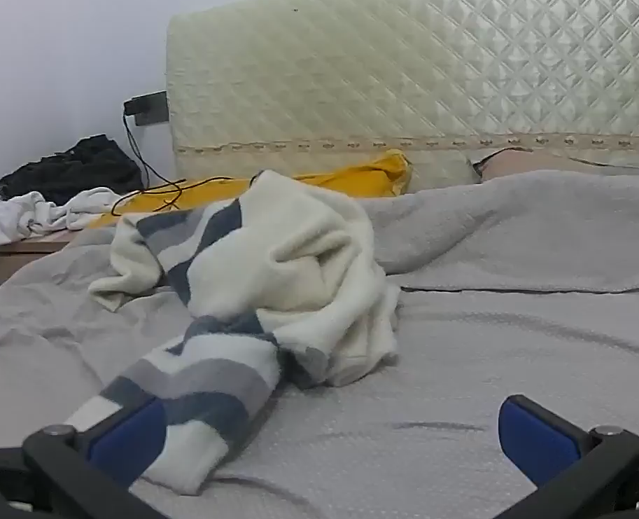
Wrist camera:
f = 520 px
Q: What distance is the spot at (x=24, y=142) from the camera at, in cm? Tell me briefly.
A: 147.8 centimetres from the camera.
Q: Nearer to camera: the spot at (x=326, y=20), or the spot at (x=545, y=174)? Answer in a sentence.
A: The spot at (x=545, y=174) is closer to the camera.
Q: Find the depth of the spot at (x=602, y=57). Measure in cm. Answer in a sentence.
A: Its depth is about 82.4 centimetres.
